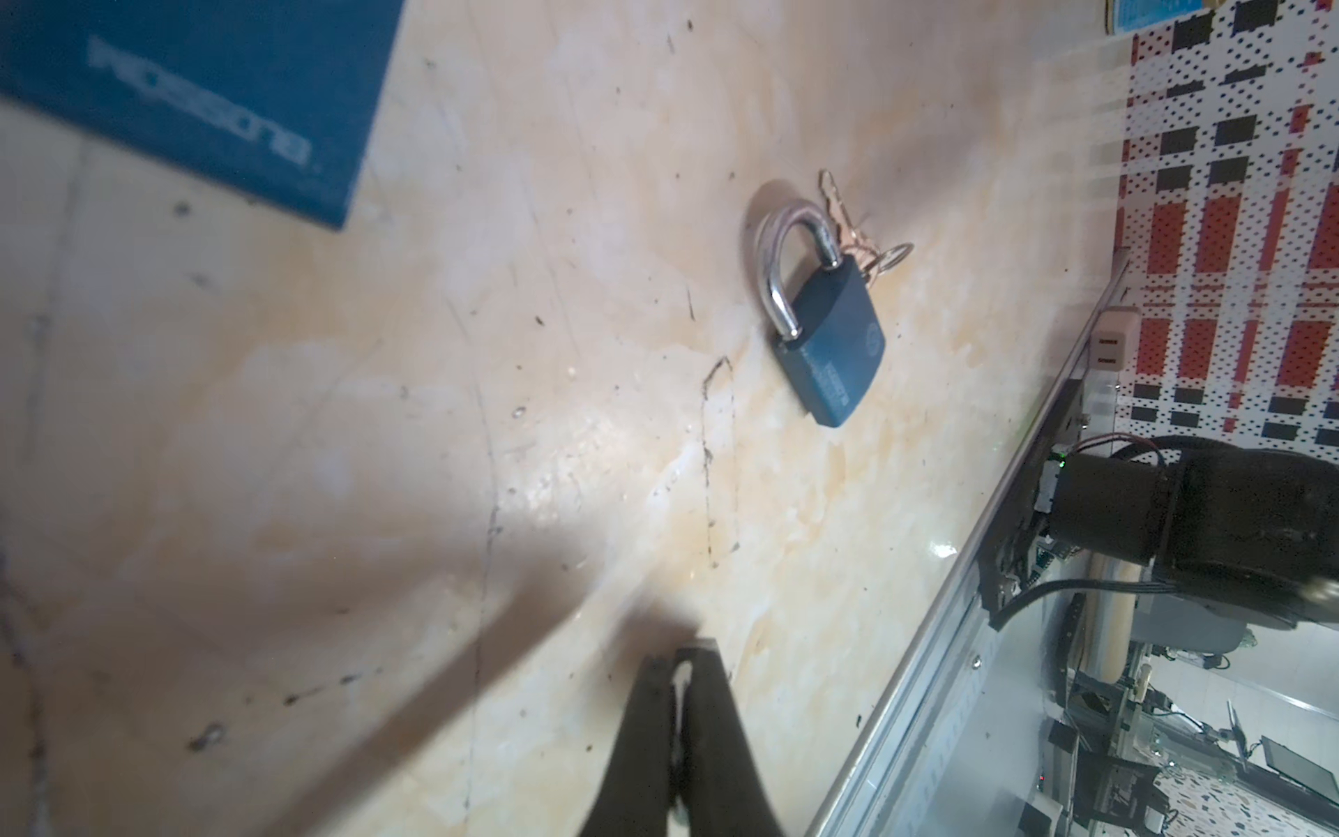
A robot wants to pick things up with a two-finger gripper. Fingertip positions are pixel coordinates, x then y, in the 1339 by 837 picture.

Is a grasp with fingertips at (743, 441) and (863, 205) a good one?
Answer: Yes

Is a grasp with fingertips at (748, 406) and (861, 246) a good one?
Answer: Yes

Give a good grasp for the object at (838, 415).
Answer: [[759, 389], [850, 244]]

